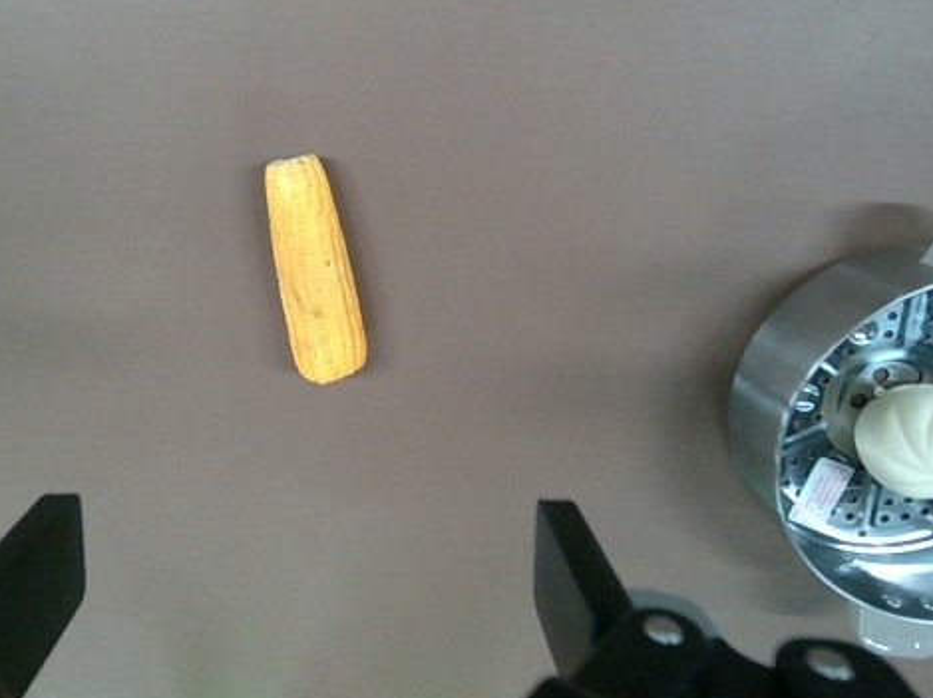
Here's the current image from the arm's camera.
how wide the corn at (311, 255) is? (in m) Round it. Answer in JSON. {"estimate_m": 0.05}
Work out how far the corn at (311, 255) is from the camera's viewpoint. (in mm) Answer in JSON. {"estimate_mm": 499}
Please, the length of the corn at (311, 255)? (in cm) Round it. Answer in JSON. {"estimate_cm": 15}
